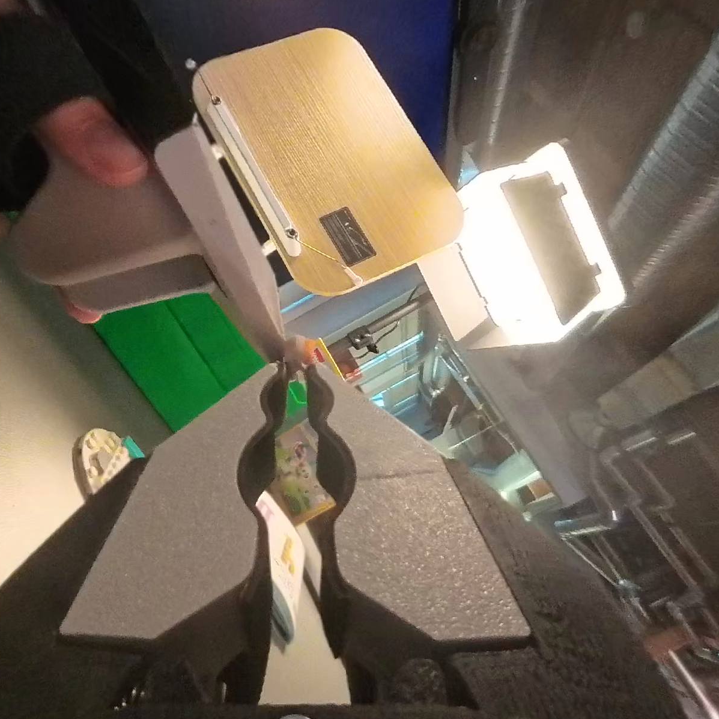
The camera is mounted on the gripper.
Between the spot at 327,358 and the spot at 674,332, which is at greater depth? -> The spot at 674,332.
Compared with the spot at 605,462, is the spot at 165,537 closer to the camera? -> Yes.
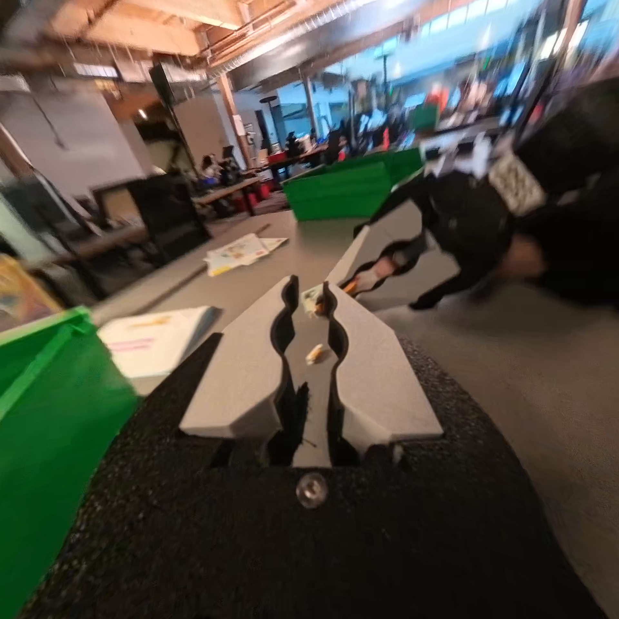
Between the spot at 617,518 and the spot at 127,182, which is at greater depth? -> The spot at 127,182.
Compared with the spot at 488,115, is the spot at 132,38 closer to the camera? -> No.
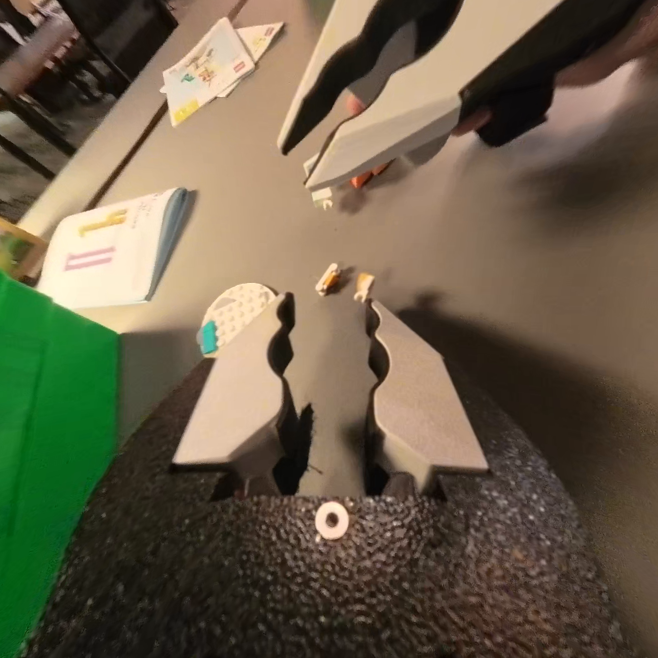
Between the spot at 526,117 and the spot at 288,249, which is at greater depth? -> The spot at 288,249.
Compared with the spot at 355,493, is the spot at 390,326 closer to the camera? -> Yes.
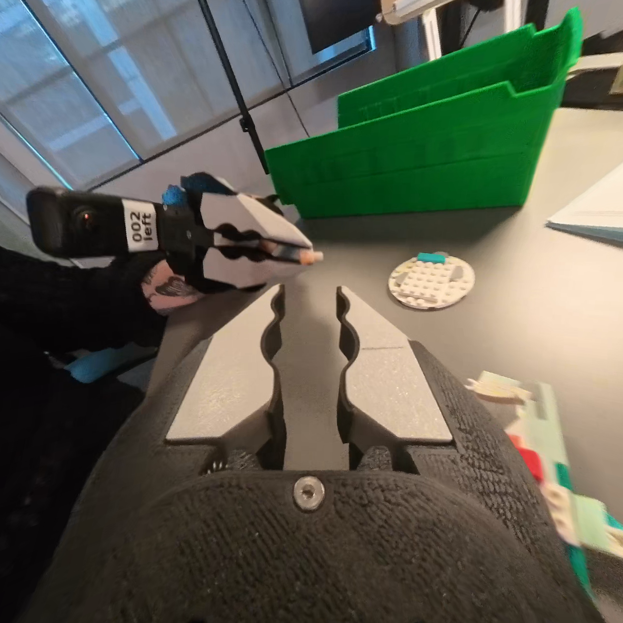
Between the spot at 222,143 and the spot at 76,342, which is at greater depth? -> The spot at 222,143.
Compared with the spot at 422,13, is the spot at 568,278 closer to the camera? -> Yes.
